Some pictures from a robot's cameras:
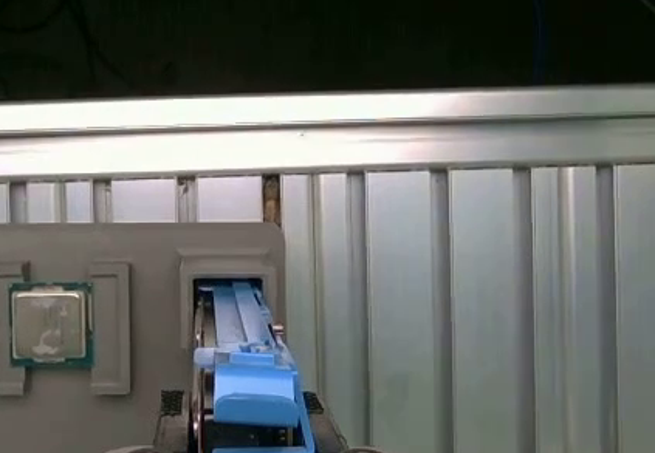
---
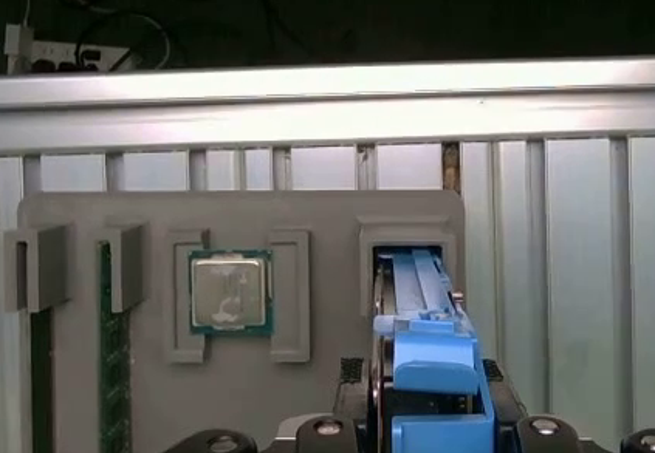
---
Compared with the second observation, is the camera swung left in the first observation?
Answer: no
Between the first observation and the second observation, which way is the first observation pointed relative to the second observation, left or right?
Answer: right
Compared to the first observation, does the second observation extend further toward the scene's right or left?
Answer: left
